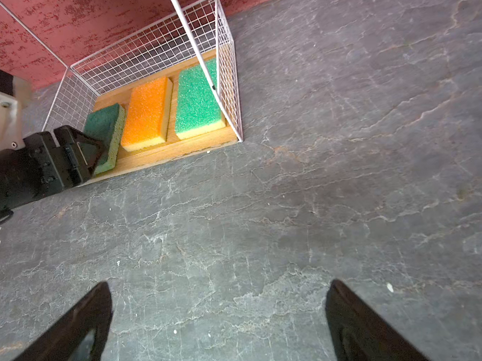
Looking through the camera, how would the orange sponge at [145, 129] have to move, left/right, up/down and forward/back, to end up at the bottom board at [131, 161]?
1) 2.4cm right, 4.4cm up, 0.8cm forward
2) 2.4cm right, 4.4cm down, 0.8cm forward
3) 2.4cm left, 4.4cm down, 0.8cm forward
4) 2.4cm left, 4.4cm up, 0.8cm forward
3
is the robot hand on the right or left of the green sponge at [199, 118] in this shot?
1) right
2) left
1
